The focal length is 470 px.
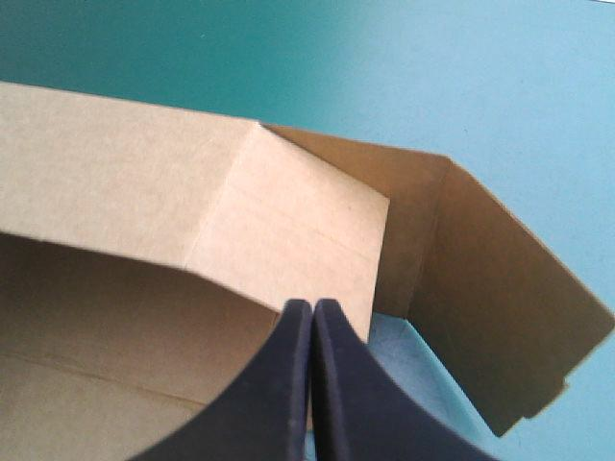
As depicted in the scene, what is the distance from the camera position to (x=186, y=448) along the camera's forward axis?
0.06 m

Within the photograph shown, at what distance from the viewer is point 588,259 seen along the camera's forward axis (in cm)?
39.4

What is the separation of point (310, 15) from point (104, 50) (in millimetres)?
243

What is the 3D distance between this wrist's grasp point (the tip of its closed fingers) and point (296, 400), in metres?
0.05

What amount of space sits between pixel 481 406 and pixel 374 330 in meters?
0.09

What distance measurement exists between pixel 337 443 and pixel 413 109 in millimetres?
449

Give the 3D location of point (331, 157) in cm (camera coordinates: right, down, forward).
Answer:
(1.4, -2.9, 27.3)

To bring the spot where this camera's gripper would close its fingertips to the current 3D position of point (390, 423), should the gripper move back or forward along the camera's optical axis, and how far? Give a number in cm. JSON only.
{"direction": "back", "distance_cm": 5.4}

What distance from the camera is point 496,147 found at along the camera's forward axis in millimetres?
452

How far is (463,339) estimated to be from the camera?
0.32 meters

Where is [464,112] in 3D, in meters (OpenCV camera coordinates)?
(0.158, -0.095, 0.475)

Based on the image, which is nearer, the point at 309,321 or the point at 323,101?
the point at 309,321

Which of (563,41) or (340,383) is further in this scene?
(563,41)

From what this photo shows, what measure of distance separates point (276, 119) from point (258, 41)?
0.384 ft

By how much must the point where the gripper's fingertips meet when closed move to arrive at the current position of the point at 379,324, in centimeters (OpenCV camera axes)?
(5.7, 6.1, 26.0)

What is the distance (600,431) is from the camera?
1.097 feet

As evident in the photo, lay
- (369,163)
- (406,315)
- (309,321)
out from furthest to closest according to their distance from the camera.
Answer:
1. (406,315)
2. (369,163)
3. (309,321)

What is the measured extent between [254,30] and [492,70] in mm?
268

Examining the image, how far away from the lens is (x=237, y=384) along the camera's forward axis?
80 mm

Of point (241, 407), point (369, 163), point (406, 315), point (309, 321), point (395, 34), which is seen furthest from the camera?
point (395, 34)

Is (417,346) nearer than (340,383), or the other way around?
(340,383)

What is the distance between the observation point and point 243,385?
0.08m

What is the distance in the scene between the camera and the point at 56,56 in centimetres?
55.5

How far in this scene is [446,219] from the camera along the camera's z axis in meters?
0.29

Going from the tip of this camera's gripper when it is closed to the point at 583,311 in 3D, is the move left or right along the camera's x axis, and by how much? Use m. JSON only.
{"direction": "right", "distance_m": 0.123}

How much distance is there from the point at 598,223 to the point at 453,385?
0.19m

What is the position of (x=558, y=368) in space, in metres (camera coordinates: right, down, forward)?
(0.126, 0.080, 0.239)
